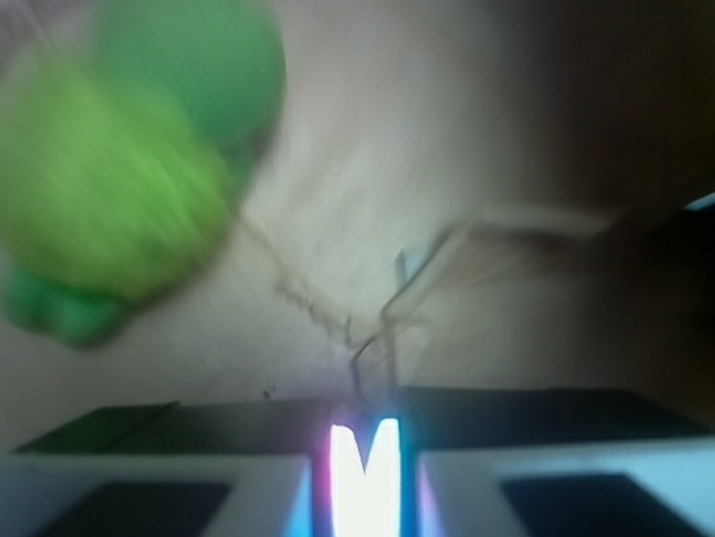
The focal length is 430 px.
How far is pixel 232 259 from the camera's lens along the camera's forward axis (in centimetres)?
9.8

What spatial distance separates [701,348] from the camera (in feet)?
0.349

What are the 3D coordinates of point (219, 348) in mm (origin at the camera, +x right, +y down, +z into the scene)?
(-31, 18, 98)

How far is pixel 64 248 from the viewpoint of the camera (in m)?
0.067

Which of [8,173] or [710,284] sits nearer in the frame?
[8,173]

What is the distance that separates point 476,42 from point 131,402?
0.119 metres

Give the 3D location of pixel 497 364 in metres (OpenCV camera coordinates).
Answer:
(0.035, 0.024, 0.108)

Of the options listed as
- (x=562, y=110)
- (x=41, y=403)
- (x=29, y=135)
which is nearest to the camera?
(x=29, y=135)

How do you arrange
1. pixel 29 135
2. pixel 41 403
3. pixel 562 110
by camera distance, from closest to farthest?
1. pixel 29 135
2. pixel 41 403
3. pixel 562 110

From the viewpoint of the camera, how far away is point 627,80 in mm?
103

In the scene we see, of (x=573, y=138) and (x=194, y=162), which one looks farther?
(x=573, y=138)

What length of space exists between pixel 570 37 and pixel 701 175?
0.048 metres

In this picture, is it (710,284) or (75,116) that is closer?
(75,116)

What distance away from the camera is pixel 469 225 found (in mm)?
96

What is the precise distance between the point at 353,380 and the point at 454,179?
0.055 meters

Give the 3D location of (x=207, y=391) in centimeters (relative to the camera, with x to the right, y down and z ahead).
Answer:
(-3.4, 2.8, 9.7)

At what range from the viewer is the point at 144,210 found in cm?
6.9

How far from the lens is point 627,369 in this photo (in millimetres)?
109

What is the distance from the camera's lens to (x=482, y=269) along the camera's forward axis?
0.345 feet

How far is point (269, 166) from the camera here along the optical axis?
0.327 ft

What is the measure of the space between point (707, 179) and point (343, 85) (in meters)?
0.095

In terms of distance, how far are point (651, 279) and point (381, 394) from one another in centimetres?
7.6
